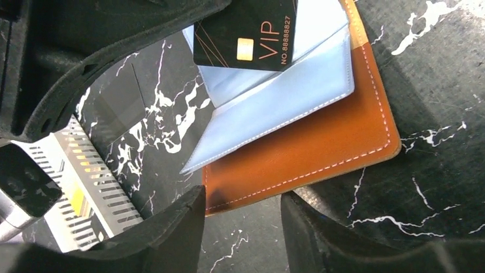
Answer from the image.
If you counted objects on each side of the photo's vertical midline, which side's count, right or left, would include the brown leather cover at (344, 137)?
right
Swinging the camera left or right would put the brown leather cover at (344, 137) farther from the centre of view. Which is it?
left
